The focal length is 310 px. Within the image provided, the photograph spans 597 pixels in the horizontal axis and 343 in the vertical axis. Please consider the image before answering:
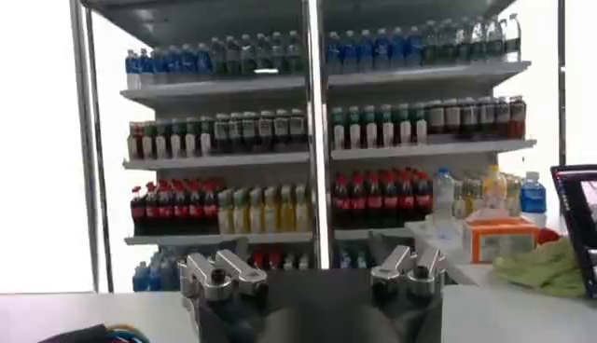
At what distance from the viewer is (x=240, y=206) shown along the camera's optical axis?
4.684 feet

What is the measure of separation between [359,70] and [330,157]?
1.470 feet

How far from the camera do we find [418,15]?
159.5cm

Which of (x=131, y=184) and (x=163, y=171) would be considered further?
(x=131, y=184)

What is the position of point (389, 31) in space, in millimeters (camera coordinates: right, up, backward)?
(401, 670, -1409)

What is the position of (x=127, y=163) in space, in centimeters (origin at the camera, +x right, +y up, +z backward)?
(-83.7, 6.6, -147.2)

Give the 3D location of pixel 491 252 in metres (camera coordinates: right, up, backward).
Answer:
(0.459, -0.181, -0.744)

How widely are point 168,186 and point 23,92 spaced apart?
1545 mm

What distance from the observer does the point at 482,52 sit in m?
1.376

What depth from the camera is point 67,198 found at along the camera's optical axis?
7.131 feet

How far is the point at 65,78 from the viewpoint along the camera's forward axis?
211.5 cm

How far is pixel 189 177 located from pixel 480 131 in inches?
59.48

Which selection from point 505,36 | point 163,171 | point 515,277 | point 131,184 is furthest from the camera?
point 131,184

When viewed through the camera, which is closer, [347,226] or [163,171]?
[347,226]

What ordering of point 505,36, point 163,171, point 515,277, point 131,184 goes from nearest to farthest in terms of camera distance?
point 515,277
point 505,36
point 163,171
point 131,184

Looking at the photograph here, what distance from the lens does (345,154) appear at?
4.460 ft

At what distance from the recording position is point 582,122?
1685mm

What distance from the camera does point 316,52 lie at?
1244 millimetres

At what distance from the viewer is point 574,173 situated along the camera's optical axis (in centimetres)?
61.3

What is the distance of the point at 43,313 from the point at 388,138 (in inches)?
49.99

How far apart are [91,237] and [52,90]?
1054 millimetres

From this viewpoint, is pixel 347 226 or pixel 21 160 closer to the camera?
pixel 347 226

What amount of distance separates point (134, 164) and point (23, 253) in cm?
157.4
